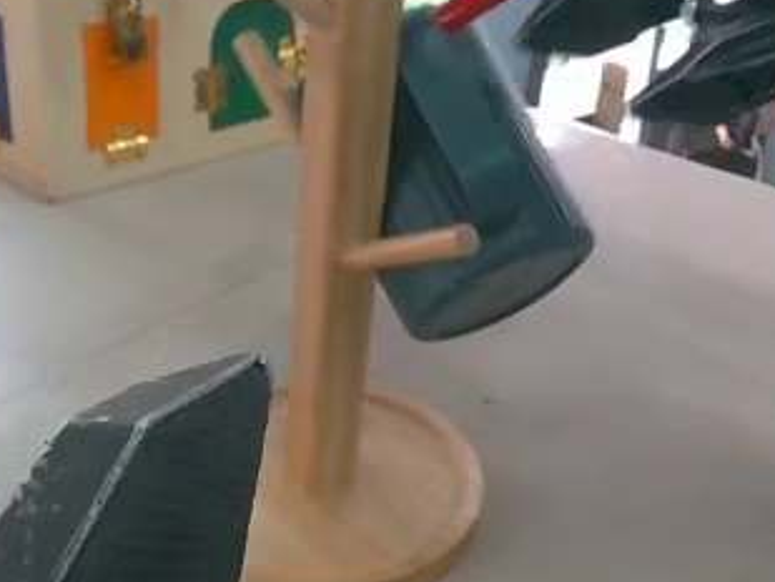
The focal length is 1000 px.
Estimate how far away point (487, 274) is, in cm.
30.9
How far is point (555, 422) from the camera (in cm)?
43.5
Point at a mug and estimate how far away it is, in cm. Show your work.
Location: (482, 184)
Opposite edges: (420, 6), (502, 319)
Span in pixels = √((502 - 420)² + (319 - 6)²) = 324 px
True span ≈ 10.5 cm
Depth = focal length · true span / span in pixels = 1000 · 10.5 / 324 = 32.4 cm
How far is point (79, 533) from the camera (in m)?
0.065
